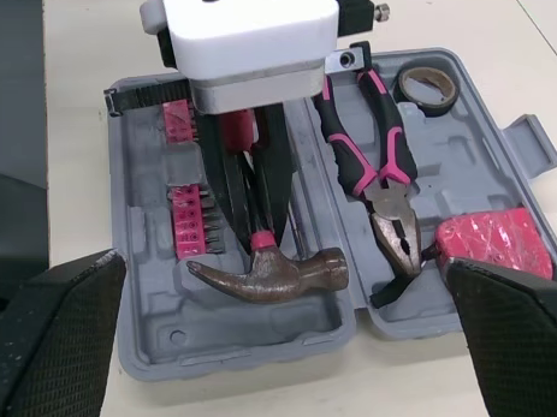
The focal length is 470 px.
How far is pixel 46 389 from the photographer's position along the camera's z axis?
61 mm

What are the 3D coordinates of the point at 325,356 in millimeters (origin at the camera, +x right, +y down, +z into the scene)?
(24, 78, 247)

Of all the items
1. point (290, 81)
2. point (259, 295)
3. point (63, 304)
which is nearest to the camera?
point (63, 304)

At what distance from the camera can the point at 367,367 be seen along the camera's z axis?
246 mm

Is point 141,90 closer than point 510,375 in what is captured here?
No

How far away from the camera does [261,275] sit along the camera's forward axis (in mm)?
214

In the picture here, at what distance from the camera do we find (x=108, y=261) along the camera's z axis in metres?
0.090

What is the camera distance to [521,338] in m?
0.077

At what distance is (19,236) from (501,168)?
376 millimetres

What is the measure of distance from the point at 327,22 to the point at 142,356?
0.170 m

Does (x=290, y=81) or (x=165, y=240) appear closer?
(x=290, y=81)

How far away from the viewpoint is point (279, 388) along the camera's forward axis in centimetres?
23.7

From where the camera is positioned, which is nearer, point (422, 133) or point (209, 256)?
point (209, 256)

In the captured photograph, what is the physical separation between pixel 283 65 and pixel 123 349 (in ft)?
0.501

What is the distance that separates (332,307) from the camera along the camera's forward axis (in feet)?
0.801

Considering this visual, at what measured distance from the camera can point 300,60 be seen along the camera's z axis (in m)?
0.143

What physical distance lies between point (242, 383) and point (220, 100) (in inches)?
5.96

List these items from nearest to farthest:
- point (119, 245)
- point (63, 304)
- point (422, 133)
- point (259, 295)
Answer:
1. point (63, 304)
2. point (259, 295)
3. point (119, 245)
4. point (422, 133)

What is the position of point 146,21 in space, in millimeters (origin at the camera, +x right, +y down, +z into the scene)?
(-50, -71, 180)

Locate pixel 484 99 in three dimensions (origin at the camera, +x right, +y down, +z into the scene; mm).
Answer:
(150, -79, 358)

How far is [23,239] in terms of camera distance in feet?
1.304

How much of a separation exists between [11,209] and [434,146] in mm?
344

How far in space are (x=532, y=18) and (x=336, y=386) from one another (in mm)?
359
